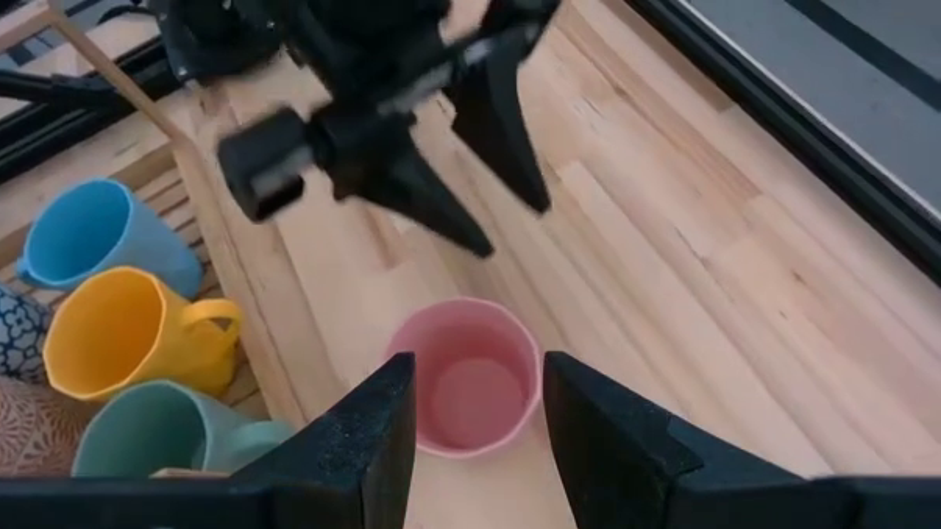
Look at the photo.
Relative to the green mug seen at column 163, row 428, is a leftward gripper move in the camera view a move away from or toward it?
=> toward
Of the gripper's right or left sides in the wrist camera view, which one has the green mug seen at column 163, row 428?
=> left
